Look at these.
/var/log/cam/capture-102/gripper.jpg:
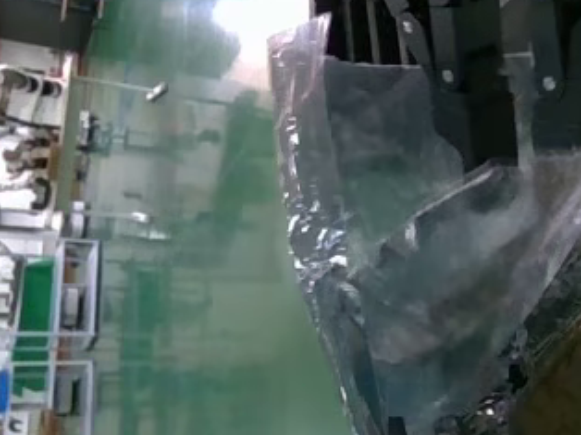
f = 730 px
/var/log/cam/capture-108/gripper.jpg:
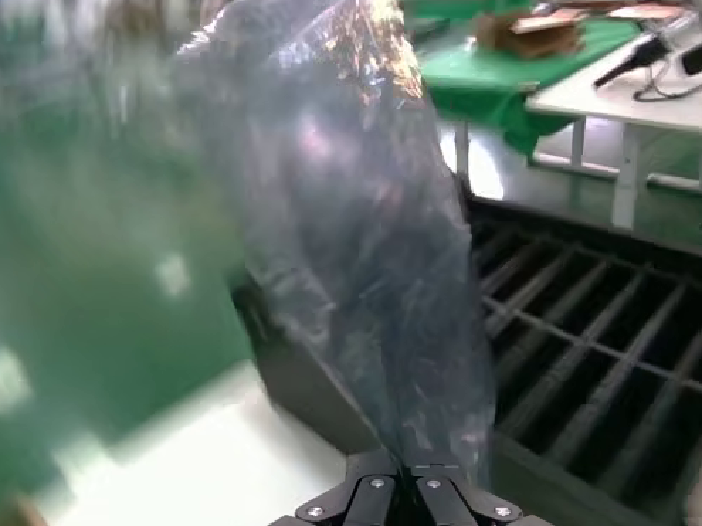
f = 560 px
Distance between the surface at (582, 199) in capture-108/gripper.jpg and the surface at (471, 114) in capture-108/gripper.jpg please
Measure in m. 0.80 metres.
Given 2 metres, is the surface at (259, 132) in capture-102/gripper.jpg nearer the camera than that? Nope.
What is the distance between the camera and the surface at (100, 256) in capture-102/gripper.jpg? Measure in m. 6.70 metres.
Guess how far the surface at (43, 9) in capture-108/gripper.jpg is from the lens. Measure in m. 5.50 metres.
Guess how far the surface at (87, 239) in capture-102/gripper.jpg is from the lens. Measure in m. 6.68 metres.
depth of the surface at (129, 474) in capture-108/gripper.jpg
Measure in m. 0.57 metres.
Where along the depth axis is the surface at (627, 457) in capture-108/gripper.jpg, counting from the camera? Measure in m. 0.38 metres.
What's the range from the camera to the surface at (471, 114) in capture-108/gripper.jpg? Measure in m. 1.71 metres.
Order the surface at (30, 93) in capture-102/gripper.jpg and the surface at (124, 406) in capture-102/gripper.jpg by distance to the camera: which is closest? The surface at (30, 93) in capture-102/gripper.jpg.
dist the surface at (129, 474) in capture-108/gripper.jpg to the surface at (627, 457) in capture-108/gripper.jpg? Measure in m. 0.46 metres.
